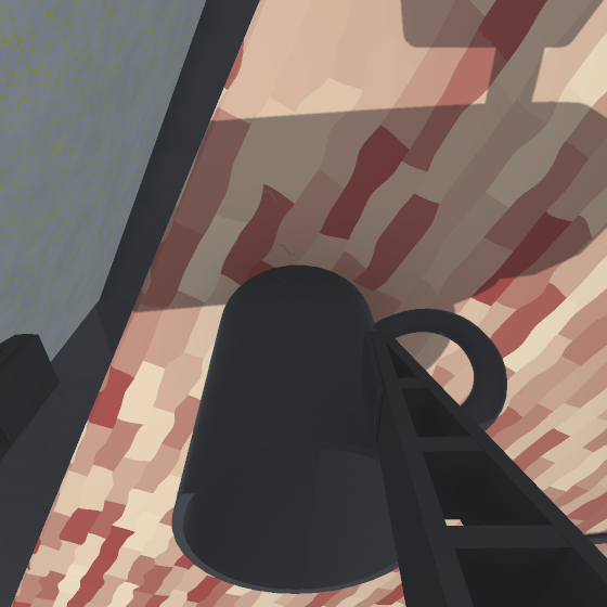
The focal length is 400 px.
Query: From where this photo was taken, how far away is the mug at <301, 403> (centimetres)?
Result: 10.7 centimetres
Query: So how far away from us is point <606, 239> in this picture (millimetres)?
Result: 180 millimetres
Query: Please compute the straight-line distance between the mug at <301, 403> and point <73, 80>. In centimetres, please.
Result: 46.3 centimetres
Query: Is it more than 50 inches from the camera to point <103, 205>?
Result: No
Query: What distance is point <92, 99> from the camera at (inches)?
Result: 18.8 inches
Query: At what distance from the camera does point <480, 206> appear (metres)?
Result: 0.169 metres
